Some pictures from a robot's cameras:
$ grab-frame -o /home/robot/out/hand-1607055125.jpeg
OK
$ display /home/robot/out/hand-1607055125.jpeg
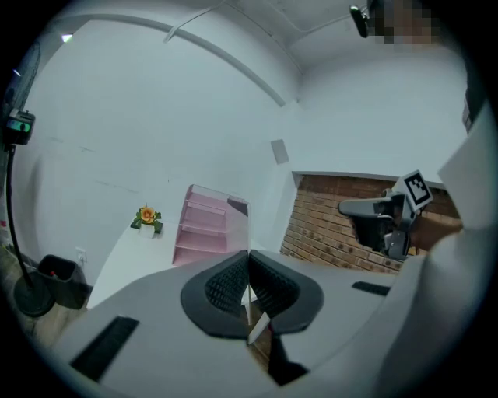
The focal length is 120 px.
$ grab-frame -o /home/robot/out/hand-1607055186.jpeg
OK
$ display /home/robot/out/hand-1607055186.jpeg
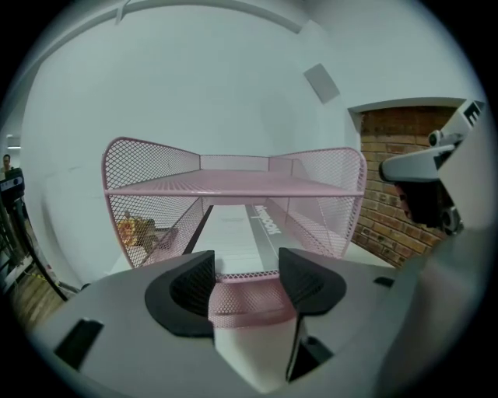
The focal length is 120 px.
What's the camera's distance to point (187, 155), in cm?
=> about 25.1 cm
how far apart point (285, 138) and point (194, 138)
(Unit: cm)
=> about 42.6 cm
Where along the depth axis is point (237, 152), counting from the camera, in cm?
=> about 48.0 cm
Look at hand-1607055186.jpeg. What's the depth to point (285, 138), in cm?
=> about 54.2 cm
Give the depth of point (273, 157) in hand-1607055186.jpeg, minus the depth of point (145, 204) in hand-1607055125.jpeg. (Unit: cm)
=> -21.6 cm
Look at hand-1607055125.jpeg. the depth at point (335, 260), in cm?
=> about 67.4 cm
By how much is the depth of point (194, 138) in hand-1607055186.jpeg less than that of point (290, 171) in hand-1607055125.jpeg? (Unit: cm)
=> 60.9 cm
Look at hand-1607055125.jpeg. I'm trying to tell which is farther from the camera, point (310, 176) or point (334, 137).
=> point (310, 176)
